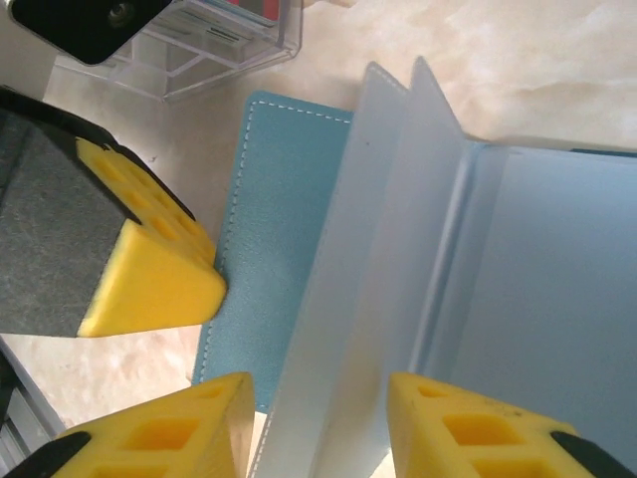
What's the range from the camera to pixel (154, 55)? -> It's roughly 23 centimeters from the lens.
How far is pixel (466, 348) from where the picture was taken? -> Roughly 12 centimeters.
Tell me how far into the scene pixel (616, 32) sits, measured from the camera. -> 11 centimeters or so.
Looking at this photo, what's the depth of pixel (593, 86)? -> Roughly 11 centimeters.
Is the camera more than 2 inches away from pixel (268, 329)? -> Yep.
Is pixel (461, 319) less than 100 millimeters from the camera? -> Nope.
